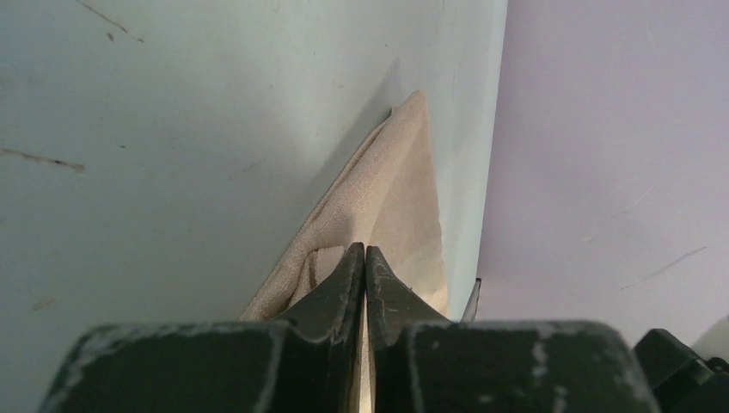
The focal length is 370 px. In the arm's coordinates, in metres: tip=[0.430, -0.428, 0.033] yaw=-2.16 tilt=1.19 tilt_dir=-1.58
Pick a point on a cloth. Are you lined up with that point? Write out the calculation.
Cloth: pixel (376, 210)
Going straight down, the gripper lands at: (326, 244)
Gap right in the image ≈ 0.029 m
Gap up in the image ≈ 0.007 m
Image right, in the arm's axes = (cos(yaw), sin(yaw)) = (cos(-2.16), sin(-2.16)) = (-0.556, -0.831)
Image up, in the arm's axes = (-sin(yaw), cos(yaw)) = (0.831, -0.556)
Move = gap right · image right + gap up · image up = 0.029 · (-0.556, -0.831) + 0.007 · (0.831, -0.556) = (-0.010, -0.028) m
New position = tip + move = (0.430, -0.428) + (-0.010, -0.028) = (0.420, -0.456) m
Distance to move = √((-0.010)² + (-0.028)²) = 0.030 m
Lined up (within 0.02 m)? 0.030 ≥ 0.02, so no
